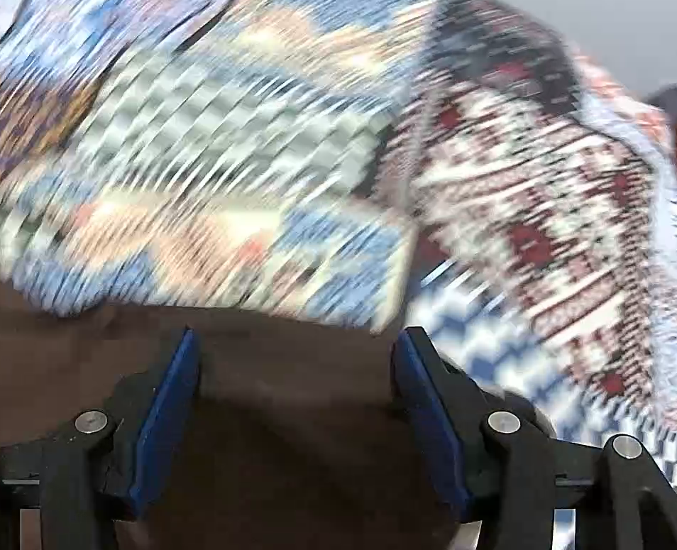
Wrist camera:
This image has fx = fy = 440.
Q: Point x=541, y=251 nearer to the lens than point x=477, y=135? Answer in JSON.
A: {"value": true}
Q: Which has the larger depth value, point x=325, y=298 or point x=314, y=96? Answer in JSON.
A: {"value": "point x=314, y=96"}
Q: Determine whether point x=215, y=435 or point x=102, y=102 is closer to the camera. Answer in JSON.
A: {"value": "point x=215, y=435"}
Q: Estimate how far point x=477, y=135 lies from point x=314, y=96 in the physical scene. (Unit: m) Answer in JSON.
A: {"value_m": 0.122}
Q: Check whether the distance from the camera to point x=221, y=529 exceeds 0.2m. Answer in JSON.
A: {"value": false}
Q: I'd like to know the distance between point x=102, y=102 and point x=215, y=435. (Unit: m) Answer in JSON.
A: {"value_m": 0.250}
